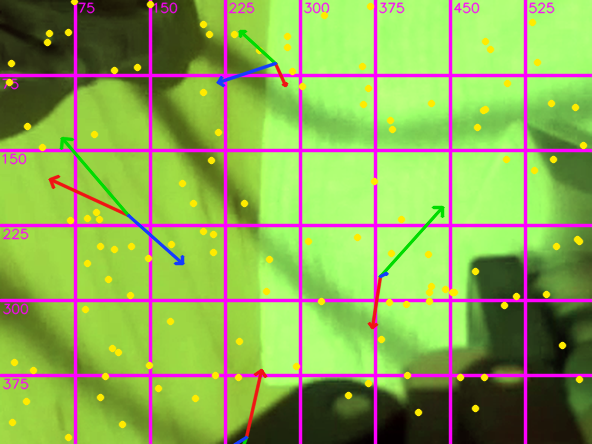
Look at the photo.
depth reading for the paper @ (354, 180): 0.244 metres
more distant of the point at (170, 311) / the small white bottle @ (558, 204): the point at (170, 311)
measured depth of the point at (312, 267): 0.251 metres
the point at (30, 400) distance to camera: 0.268 metres
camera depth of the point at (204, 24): 0.238 metres
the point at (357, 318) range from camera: 0.253 metres
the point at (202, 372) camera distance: 0.263 metres
